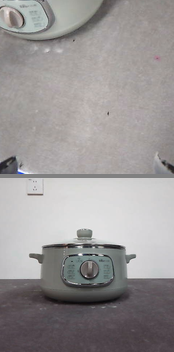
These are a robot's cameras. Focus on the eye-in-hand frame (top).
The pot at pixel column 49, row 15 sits 30.5 cm from the gripper's fingertips.
